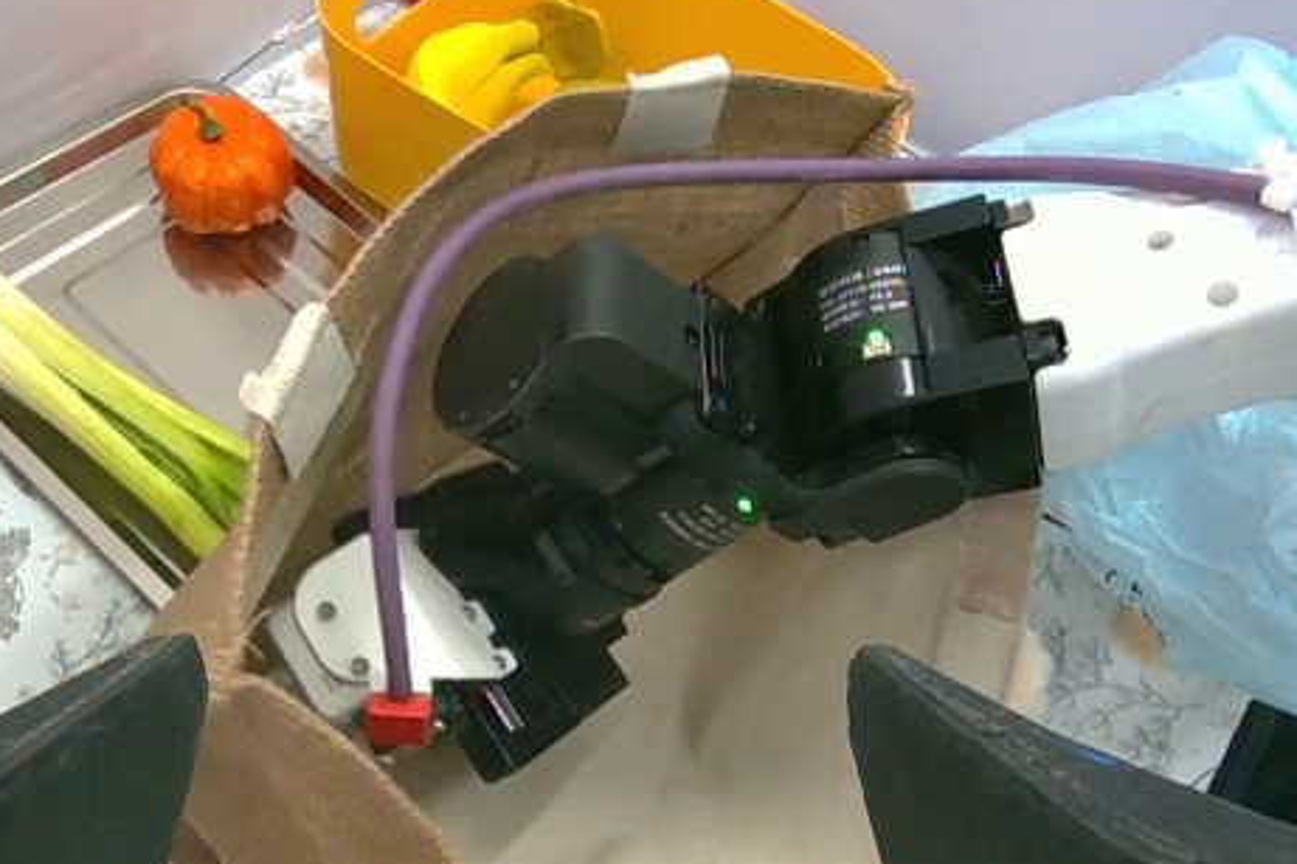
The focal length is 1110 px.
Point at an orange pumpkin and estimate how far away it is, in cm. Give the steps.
Pixel: (220, 159)
Edges: (200, 99), (243, 230)
Span in the image = sqrt((243 - 200)^2 + (230 - 99)^2) = 138 px
Physical span ≈ 7.3 cm
Depth = focal length * physical span / span in the image = 1110 * 7.3 / 138 = 58.7 cm
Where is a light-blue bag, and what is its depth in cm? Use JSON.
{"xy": [1225, 522], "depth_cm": 43.0}
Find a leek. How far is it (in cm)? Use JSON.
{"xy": [170, 454], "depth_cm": 53.4}
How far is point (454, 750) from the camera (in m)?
0.475
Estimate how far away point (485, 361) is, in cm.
31.2
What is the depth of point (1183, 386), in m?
0.285
